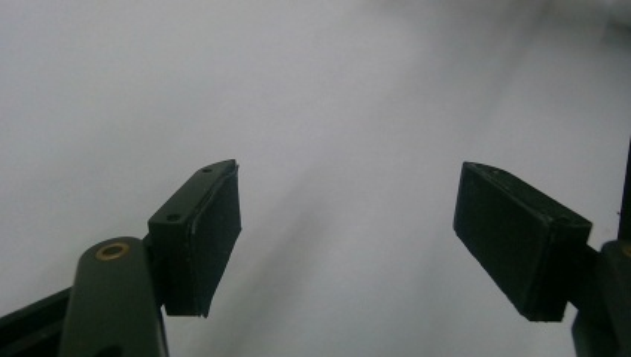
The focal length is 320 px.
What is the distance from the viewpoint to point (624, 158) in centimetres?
23.3

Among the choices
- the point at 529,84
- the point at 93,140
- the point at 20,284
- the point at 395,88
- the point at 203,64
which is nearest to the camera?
the point at 20,284

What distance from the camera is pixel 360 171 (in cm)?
18.7

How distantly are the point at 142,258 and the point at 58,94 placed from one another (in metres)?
0.163

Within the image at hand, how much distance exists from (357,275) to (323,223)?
0.031 meters

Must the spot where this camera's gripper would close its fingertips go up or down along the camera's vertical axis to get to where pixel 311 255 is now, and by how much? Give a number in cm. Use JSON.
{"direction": "down", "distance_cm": 3.6}

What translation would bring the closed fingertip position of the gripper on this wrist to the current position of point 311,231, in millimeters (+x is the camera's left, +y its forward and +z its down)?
(12, 53, 25)

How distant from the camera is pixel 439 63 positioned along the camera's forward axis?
0.244 m

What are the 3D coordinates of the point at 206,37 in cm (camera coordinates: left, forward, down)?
(7.3, 21.4, -9.4)

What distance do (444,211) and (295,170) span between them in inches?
3.48

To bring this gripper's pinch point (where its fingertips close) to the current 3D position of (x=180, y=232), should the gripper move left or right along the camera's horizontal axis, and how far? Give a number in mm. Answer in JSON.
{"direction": "left", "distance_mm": 39}

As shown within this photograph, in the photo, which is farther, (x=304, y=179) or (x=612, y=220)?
(x=612, y=220)

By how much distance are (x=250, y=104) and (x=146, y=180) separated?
0.073m

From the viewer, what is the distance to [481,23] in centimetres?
27.7

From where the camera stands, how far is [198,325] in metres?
0.136

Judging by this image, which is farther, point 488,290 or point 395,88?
point 395,88

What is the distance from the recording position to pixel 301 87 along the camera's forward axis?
20.9 cm

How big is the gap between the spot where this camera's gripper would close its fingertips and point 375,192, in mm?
75

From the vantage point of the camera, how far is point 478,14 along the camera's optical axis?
28.2 centimetres

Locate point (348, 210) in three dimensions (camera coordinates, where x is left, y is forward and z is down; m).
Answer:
(-0.018, 0.174, 0.017)

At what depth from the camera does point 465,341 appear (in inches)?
6.08

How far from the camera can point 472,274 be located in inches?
6.72

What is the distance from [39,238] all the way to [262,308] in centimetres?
10.2

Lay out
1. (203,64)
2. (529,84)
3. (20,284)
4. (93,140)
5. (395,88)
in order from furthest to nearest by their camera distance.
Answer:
(529,84)
(395,88)
(203,64)
(93,140)
(20,284)

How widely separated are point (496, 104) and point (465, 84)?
0.027 m

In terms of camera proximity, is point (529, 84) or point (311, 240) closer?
point (311, 240)

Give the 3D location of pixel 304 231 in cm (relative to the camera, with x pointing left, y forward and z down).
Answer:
(0.6, 16.4, 2.7)
